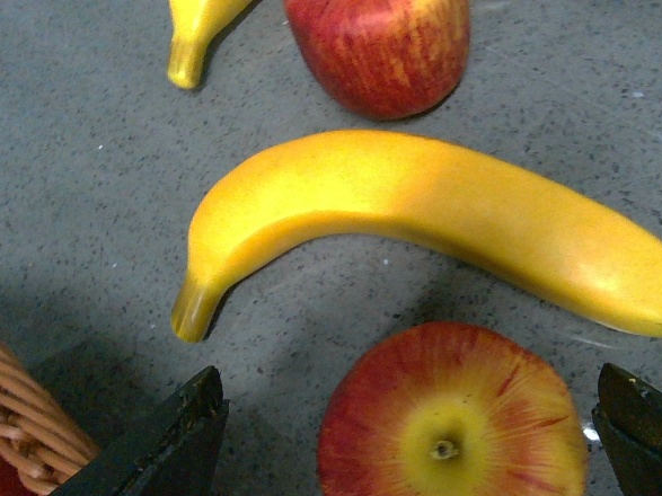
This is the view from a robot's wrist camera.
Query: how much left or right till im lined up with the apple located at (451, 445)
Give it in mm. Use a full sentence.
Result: Centering the tool tip on the apple located at (451, 445) calls for a sideways translation of 12 mm to the right.
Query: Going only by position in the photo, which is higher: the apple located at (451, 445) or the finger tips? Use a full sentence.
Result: In the photo, the finger tips appear higher than the apple located at (451, 445).
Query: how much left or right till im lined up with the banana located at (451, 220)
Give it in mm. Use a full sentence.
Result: Centering the tool tip on the banana located at (451, 220) calls for a sideways translation of 22 mm to the right.
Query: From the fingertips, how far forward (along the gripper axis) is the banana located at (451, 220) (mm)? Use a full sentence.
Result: The banana located at (451, 220) lies ahead of the gripper tips, along the gripper axis, by 62 mm.
